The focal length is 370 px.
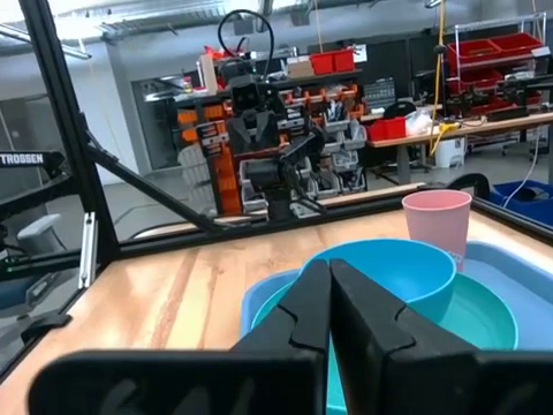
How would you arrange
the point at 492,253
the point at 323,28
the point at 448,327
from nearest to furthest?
the point at 448,327, the point at 492,253, the point at 323,28

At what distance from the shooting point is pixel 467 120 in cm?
236.7

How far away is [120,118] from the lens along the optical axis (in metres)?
4.700

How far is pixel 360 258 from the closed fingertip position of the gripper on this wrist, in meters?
0.329

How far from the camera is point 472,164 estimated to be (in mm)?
3609

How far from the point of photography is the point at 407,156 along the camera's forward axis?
238.5 cm

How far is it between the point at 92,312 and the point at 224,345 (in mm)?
239

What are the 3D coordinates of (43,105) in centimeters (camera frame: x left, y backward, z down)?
(276.4, -449.2, -121.0)

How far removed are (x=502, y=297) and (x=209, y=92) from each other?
2.331m

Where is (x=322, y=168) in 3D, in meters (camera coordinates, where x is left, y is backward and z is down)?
(-0.280, -2.259, -0.234)

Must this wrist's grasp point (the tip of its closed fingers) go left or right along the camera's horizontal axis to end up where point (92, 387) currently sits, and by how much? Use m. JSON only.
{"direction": "left", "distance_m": 0.032}

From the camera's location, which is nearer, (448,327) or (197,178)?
(448,327)

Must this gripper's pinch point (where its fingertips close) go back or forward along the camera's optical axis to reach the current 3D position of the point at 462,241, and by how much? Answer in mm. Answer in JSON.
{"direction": "forward", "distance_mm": 329}

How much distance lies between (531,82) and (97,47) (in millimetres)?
4667

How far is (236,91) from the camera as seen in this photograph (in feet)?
2.031

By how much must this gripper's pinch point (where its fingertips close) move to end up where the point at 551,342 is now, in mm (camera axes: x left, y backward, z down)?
(-246, -230, 110)

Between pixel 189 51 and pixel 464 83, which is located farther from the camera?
pixel 189 51

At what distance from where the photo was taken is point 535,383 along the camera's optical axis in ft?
0.111

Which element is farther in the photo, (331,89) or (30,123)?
(30,123)

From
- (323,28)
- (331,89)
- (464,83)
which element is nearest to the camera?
(331,89)

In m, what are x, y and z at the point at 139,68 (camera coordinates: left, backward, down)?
(1.681, -4.649, -1.715)

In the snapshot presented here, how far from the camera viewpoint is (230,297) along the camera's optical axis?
52.2cm

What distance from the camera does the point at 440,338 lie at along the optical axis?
0.196 feet

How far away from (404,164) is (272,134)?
6.565 ft

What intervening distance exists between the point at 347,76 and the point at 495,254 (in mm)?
1778

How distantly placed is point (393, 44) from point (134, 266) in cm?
371.0

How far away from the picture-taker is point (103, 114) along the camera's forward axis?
4672mm
